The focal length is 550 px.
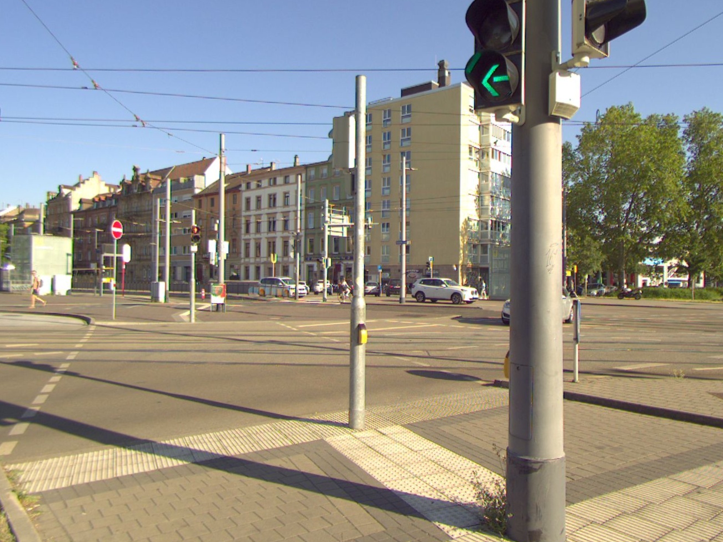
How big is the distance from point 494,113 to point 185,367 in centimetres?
734

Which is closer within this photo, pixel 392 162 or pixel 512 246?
pixel 512 246

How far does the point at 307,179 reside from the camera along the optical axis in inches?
2997

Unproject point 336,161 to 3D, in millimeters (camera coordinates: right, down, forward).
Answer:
(-261, -1106, 5769)

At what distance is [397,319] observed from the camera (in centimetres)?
1916

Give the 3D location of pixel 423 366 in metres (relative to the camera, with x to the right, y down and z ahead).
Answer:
(1.05, 1.55, 9.18)

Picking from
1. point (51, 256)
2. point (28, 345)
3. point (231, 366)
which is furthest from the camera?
point (51, 256)

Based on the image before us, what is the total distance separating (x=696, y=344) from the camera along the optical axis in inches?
500

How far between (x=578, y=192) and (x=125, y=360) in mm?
55684

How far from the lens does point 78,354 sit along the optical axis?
33.5ft

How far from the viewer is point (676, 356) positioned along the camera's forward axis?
10.7m

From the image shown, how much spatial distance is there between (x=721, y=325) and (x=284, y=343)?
15446 mm

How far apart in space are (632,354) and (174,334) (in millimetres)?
10556

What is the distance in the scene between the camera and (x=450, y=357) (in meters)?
10.0

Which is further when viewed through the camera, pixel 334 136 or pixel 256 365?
pixel 256 365

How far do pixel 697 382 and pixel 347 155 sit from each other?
18.2 feet

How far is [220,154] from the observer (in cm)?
2488

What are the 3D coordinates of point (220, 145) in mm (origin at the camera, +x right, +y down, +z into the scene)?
(-6344, -5435, 24880)

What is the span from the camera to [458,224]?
200 ft

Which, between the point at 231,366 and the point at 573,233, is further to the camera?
the point at 573,233

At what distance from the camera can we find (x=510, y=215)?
3.04 m

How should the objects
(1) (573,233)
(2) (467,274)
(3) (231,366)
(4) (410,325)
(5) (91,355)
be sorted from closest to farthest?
1. (3) (231,366)
2. (5) (91,355)
3. (4) (410,325)
4. (1) (573,233)
5. (2) (467,274)

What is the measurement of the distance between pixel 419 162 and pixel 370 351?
5501cm
